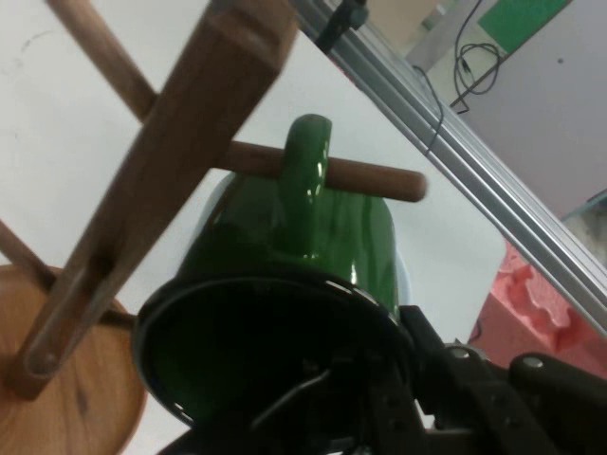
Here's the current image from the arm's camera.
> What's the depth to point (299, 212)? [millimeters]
It's about 140 millimeters away.
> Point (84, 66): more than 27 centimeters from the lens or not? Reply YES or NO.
YES.
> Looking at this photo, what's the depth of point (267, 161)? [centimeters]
About 17.3 centimeters.
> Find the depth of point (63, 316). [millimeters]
The depth is 243 millimeters.
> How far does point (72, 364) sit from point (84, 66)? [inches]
10.8 inches or so.
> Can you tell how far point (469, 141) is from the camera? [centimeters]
Estimated at 89.6 centimeters.
